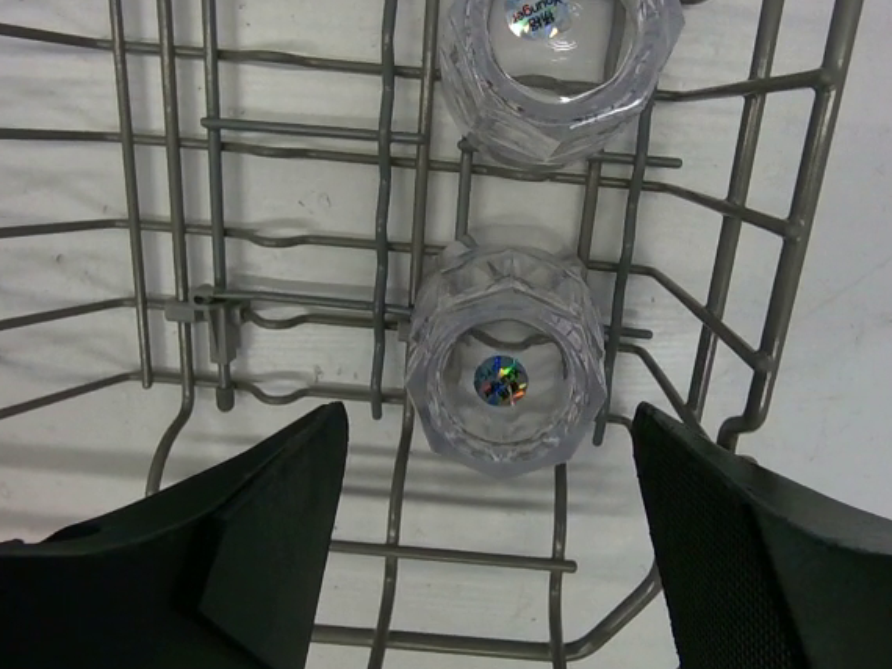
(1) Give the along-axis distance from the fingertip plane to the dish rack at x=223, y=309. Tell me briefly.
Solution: 6.2cm.
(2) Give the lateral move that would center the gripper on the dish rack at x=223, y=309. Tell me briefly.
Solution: Should be 9.4cm left.
